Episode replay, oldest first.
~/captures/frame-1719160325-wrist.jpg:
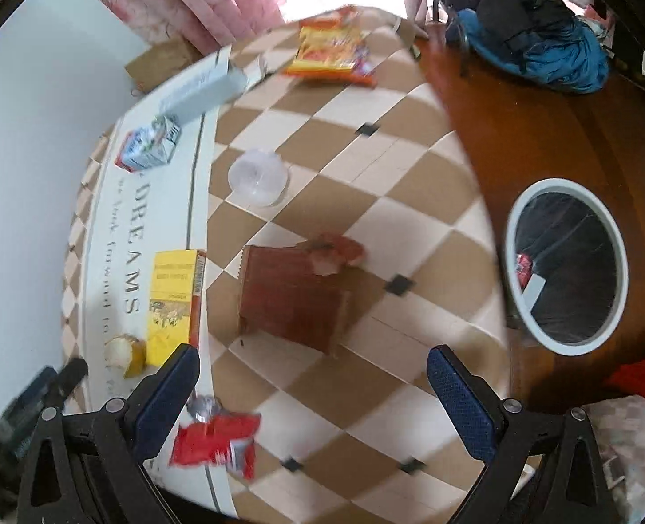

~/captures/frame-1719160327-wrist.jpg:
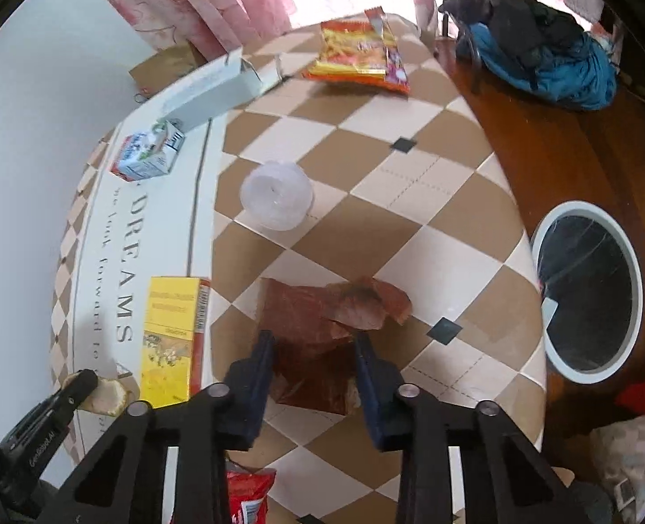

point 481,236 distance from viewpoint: 13.3 centimeters
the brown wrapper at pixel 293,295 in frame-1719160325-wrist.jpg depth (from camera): 15.8 centimeters
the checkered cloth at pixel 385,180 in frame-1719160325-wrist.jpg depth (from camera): 17.3 centimeters
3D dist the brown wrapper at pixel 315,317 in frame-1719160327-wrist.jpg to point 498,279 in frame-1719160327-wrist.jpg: 9.8 centimeters
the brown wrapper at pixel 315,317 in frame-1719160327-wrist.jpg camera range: 12.4 centimeters
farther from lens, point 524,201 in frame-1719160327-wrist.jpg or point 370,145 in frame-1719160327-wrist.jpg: point 524,201 in frame-1719160327-wrist.jpg
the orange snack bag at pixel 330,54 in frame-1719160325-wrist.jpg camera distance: 19.2 centimeters
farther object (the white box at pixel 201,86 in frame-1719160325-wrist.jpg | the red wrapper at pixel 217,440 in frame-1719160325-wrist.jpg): the white box
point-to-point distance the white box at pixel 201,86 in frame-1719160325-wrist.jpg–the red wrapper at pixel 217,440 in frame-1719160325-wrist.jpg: 31.3 centimeters
